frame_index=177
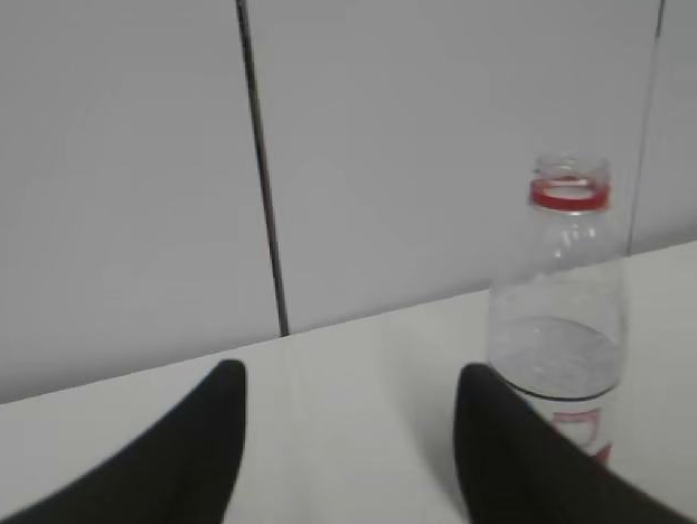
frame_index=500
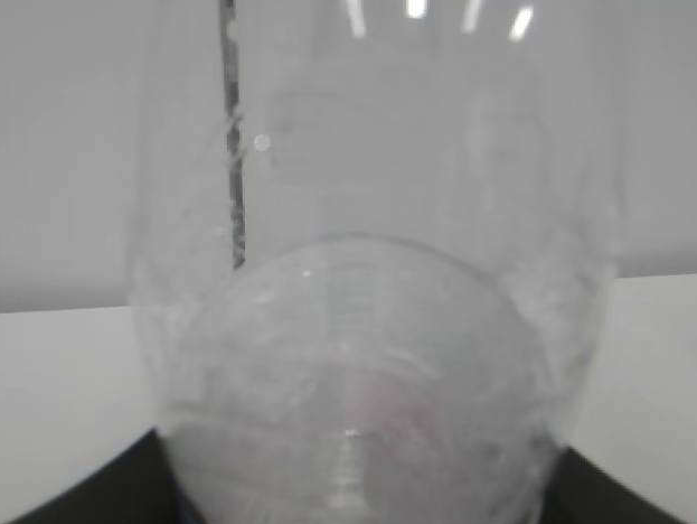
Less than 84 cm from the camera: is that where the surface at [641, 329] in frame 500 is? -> yes
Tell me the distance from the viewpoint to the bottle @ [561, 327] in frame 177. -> 23.5 cm
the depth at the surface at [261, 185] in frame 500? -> 36.4 cm
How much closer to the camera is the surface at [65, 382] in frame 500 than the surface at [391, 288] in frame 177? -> 27.6 cm
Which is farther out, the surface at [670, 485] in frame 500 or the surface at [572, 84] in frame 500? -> the surface at [572, 84] in frame 500
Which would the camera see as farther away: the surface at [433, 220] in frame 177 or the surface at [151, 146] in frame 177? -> the surface at [433, 220] in frame 177
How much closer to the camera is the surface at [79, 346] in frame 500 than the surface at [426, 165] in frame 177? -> 21.0 cm
